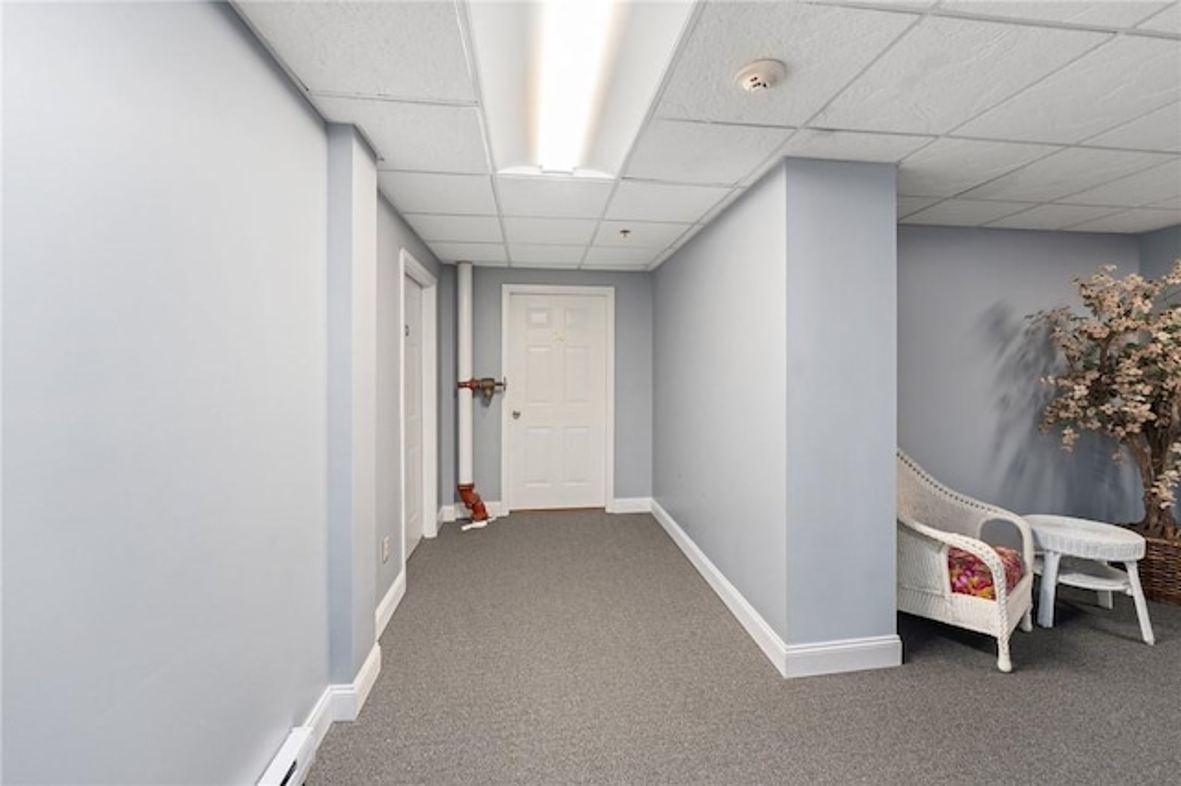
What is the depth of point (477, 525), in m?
4.148
